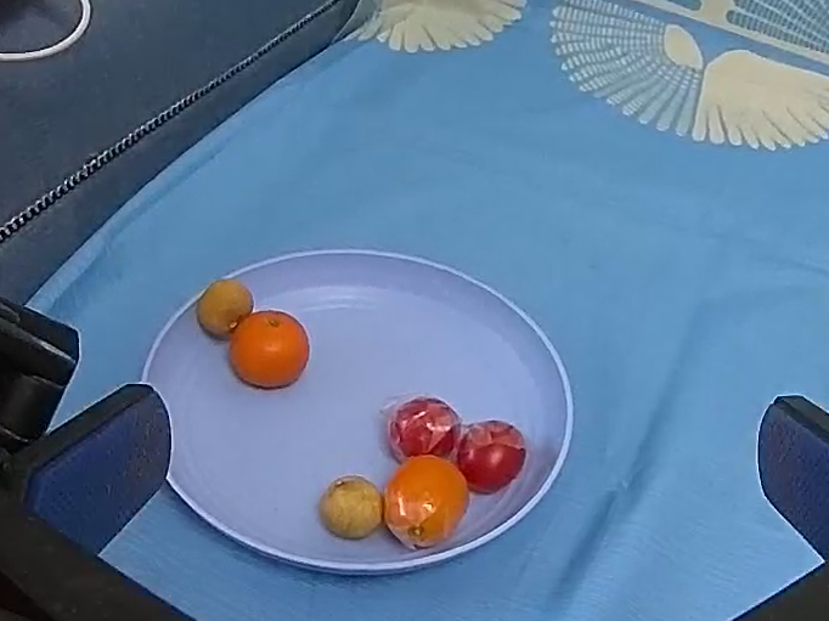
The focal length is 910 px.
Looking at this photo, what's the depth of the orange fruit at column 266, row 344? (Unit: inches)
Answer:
~16.4 inches
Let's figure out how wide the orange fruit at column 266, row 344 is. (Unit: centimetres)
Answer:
~3.9 centimetres
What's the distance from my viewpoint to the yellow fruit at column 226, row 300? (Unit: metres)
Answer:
~0.431 metres
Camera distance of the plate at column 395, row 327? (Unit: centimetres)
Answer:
~46.5 centimetres
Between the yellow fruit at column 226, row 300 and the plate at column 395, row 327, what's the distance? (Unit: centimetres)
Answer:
~8.9 centimetres
